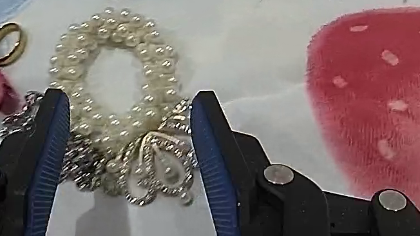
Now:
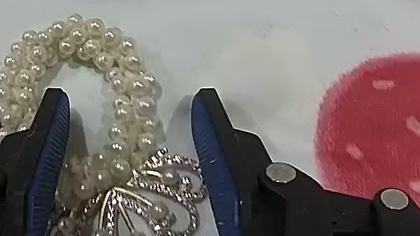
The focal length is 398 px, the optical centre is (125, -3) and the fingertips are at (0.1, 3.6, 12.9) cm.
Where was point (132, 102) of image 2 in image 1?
[157, 65]
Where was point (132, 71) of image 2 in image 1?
[155, 43]
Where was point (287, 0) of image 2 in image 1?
out of view
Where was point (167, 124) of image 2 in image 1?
[185, 79]
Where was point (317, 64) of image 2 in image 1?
[304, 26]
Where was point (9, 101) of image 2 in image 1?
[61, 77]
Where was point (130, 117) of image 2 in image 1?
[156, 75]
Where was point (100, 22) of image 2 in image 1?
[128, 10]
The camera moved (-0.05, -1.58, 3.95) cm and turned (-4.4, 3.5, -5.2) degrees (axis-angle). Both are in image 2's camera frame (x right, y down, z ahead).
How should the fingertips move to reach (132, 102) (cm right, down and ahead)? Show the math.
Same point in image 1: (157, 65)
Lens distortion: small
With the camera's turn undone = (157, 65) rotated by (4.4, -3.5, 5.2) degrees = (128, 35)
Shift in y = 35 − 102 = -67 px
Pixels from centre = 35 − (-3) = 38 px
Depth = (focal length × move down − pixels from centre × move ahead) / shift = (398 × (-1.58) − 38 × 3.95) / (-67) = (-628.84 − 150.1) / (-67) = -778.94 / (-67) = 11.6 cm
Right of the camera = (x − centre x) × depth / focal length = (132 − 125) × 11.6 / 398 = 0.2 cm
Down from the camera = (y − centre y) × depth / focal length = (102 − (-3)) × 11.6 / 398 = 3.1 cm
Offset = (right, down, depth) − fingertips = (0.2, 3.1, 11.6) − (0.1, 3.6, 12.9) = (0.1, -0.5, -1.3) cm
Between the fingers? yes
